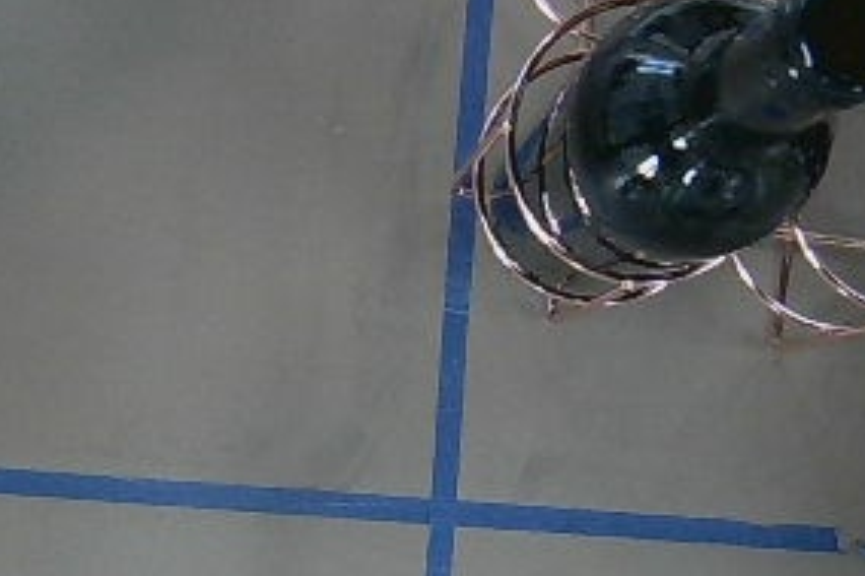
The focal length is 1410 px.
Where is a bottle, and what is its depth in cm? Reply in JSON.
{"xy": [683, 141], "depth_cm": 35.7}
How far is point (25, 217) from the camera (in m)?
0.530
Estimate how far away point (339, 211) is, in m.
0.533
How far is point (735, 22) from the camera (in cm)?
35.7
